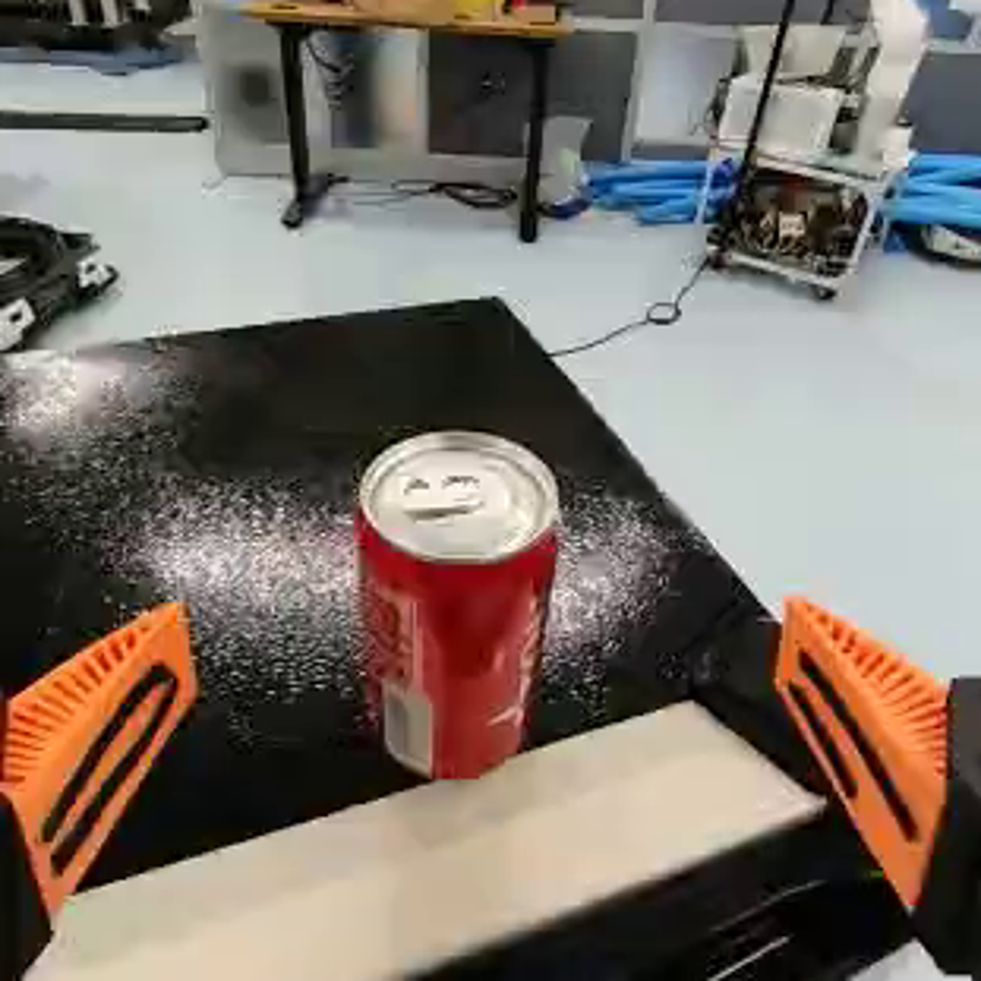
Prompt: Planning a pinch grasp on the red can: how wide is it? Measure in mm. Format: JSON
Response: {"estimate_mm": 50}

Prompt: What would a ruler say the red can is, lengthwise? Measure in mm. Format: JSON
Response: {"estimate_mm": 111}

